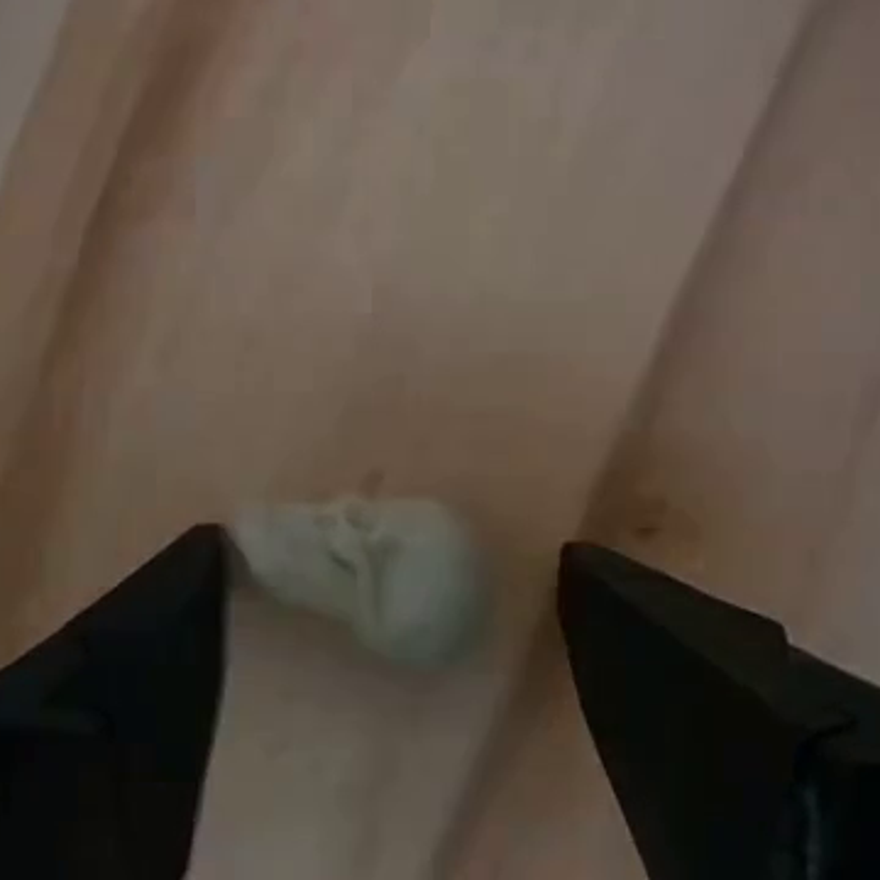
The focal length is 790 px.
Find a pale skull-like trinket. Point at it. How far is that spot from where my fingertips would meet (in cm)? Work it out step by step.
Where the fingertips would meet: at (431, 585), depth ≈ 11.0 cm
Pale skull-like trinket: at (365, 575), depth ≈ 10.2 cm
Ahead = object depth - fingertip depth = 10.2 - 11.0 = -0.8 cm
Right of the fingertips ≈ -0.9 cm
Down from the fingertips ≈ -0.2 cm
Total distance = √(ahead² + right² + down²) = √((-0.8)² + (-0.9)² + (-0.2)²) = 1.2 cm
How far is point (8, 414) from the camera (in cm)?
11.0
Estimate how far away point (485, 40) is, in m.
0.109
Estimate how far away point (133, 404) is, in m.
0.110
